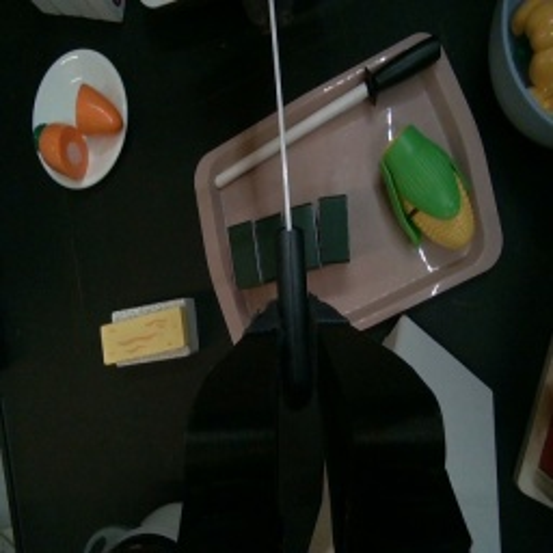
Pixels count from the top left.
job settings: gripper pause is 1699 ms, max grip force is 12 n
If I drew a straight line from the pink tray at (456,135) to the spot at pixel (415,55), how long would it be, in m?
0.054 meters
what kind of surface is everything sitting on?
a dark, black-looking tabletop
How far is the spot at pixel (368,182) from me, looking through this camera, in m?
0.271 meters
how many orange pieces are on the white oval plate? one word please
two
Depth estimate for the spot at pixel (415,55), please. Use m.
0.247 meters
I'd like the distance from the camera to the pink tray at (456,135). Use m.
0.255 meters
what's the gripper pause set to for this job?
1699 ms
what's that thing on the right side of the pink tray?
it's a toy ear of corn with a green husk.
